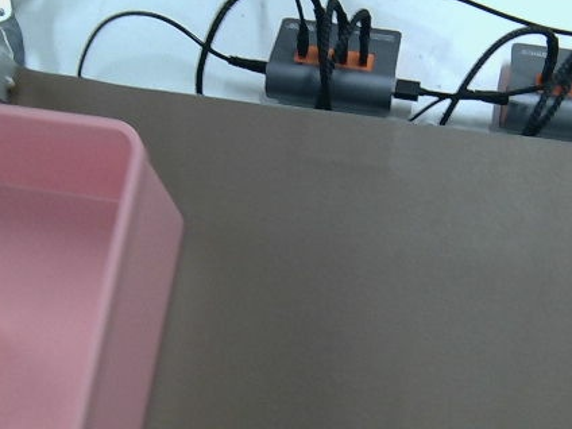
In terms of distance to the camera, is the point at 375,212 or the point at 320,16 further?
the point at 320,16

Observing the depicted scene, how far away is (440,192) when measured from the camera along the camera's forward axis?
13.79 inches

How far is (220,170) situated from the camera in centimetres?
36.7

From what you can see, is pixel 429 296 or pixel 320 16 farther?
pixel 320 16

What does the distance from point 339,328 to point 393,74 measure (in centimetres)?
20.6

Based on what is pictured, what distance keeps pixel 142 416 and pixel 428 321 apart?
16.0 cm

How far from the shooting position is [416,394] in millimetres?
321

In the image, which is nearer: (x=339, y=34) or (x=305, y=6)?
(x=339, y=34)

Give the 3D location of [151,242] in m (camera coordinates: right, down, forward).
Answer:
(-0.063, 0.013, 0.298)

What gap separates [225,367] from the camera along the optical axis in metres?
0.336

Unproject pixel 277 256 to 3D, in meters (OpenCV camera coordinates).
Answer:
(-0.005, 0.024, 0.349)

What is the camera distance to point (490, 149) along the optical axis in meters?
0.354

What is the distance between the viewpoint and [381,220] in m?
0.349

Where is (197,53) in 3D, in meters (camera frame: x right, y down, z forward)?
(-0.070, -0.129, 0.513)

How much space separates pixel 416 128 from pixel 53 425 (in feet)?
0.855

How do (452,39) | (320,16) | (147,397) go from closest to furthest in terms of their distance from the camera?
(147,397) → (320,16) → (452,39)

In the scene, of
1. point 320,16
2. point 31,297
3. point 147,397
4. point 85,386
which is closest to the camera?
point 85,386

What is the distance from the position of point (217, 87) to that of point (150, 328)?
24.2 centimetres

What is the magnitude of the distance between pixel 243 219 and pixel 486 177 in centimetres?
14.0

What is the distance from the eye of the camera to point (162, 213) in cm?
30.9

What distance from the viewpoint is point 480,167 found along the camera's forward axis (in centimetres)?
35.2

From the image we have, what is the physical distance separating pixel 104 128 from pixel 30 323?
0.143m

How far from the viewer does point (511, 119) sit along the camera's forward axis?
0.433 m
